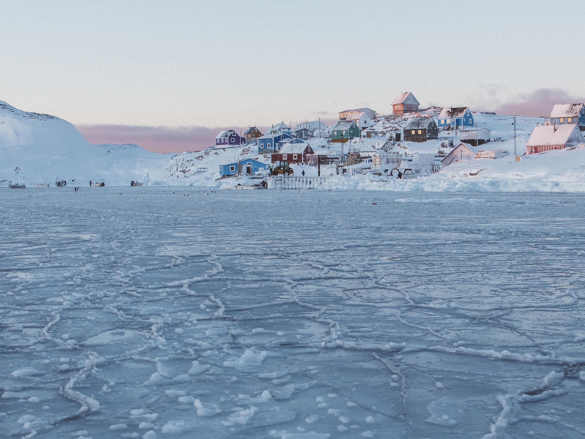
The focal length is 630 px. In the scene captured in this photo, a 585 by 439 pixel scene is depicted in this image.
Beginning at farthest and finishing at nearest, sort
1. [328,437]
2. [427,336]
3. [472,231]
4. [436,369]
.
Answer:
[472,231]
[427,336]
[436,369]
[328,437]

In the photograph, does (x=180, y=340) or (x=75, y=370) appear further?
(x=180, y=340)

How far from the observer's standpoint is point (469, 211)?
23.2 meters

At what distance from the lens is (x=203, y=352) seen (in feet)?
16.8

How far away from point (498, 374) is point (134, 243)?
10.5 meters

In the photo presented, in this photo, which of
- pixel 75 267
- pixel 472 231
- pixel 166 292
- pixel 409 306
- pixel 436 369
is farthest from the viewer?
pixel 472 231

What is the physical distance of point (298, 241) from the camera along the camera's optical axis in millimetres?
13559

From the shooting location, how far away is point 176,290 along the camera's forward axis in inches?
311

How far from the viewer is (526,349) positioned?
15.9 feet

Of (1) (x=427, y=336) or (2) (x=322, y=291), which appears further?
(2) (x=322, y=291)

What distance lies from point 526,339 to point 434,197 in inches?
1299

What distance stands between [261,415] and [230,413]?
0.19 m

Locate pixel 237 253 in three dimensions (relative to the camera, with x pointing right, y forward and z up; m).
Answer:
(-0.99, 11.67, -0.62)

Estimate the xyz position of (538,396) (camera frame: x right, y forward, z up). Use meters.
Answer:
(1.53, 3.81, -1.10)

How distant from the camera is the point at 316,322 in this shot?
6.05 metres

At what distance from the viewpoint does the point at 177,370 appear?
4.64 metres

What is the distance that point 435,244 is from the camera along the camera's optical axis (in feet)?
40.9

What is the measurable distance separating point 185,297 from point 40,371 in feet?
9.29

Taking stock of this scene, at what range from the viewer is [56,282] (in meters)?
8.65

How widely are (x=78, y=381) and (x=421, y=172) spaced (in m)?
75.8

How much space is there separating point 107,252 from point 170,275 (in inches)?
128

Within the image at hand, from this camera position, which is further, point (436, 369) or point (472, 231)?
point (472, 231)

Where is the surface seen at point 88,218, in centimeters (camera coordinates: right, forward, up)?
(-716, 2271, 4)
